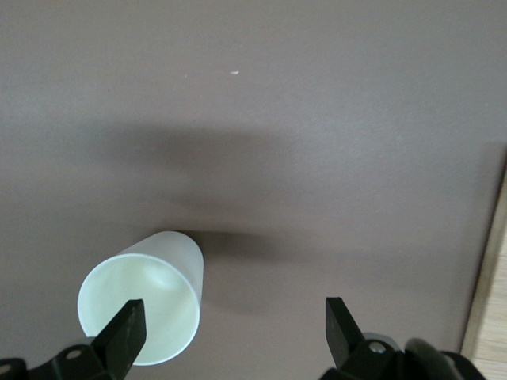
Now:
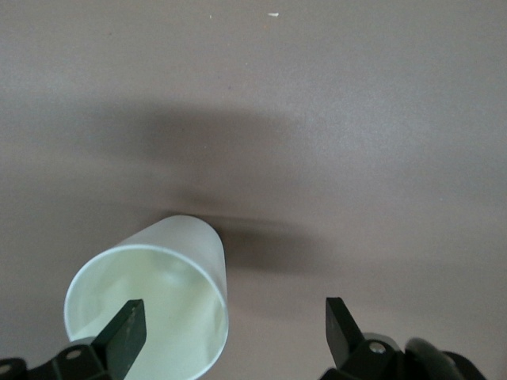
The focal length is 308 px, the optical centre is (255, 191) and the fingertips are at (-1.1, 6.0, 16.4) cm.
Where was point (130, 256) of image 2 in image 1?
[129, 263]
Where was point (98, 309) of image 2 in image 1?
[102, 308]
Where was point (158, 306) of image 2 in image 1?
[150, 305]
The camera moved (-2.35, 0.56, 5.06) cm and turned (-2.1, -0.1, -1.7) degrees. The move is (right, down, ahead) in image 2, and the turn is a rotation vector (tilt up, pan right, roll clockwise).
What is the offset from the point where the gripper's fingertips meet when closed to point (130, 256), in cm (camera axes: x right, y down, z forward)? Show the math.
In image 1: (129, 263)
Lens distortion: small
With the camera's turn undone = (129, 263) rotated by (2.1, 0.1, 1.7) degrees = (129, 247)
Disparity in y = 247 − 256 = -9 px, too small to triangulate
Estimated depth ≈ 19.7 cm
Right of the camera = (x − centre x) × depth / focal length = (130 − 255) × 19.7 / 308 = -8.0 cm
Down from the camera = (y − centre y) × depth / focal length = (256 − 191) × 19.7 / 308 = 4.2 cm
From the fingertips = (right, down, depth) − fingertips = (-8.0, 4.2, 19.7) − (-1.1, 6.0, 16.4) = (-6.9, -1.8, 3.3) cm
Between the fingers? no
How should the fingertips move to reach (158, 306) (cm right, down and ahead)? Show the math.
In image 1: (150, 305)
Lens distortion: small
With the camera's turn undone = (150, 305) rotated by (2.1, 0.1, 1.7) degrees = (149, 289)
Disparity in y = 289 − 306 = -17 px
Pixels from centre = 289 − 191 = 98 px
Depth = (focal length × move down − pixels from centre × move ahead) / disparity = (308 × 0.56 − 98 × 5.06) / (-17) = (172.48 − 495.88) / (-17) = -323.4 / (-17) = 19.0 cm
Right of the camera = (x − centre x) × depth / focal length = (158 − 255) × 19.0 / 308 = -6.0 cm
Down from the camera = (y − centre y) × depth / focal length = (306 − 191) × 19.0 / 308 = 7.1 cm
From the fingertips = (right, down, depth) − fingertips = (-6.0, 7.1, 19.0) − (-1.1, 6.0, 16.4) = (-4.9, 1.1, 2.6) cm
Between the fingers? no
